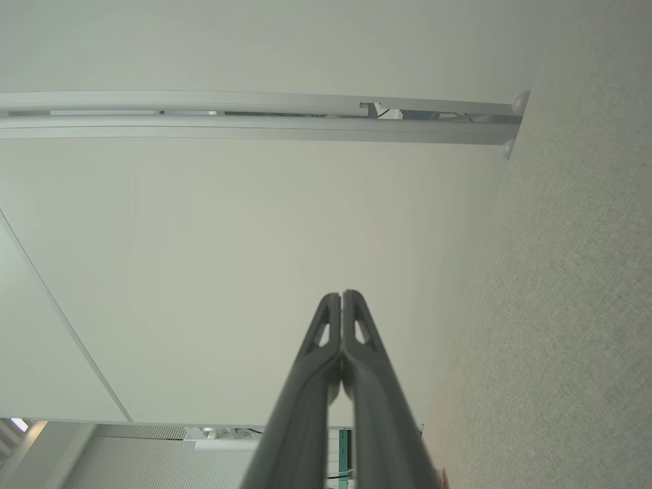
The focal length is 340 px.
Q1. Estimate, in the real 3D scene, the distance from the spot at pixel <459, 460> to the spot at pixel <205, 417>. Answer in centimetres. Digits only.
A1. 98.7

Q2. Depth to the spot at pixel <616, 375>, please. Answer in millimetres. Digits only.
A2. 161

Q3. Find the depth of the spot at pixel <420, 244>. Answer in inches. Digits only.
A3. 28.0

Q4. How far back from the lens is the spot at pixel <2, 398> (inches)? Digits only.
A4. 44.3

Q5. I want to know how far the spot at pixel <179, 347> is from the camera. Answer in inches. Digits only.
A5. 36.8

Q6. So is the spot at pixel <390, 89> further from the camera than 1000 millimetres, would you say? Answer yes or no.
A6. No.

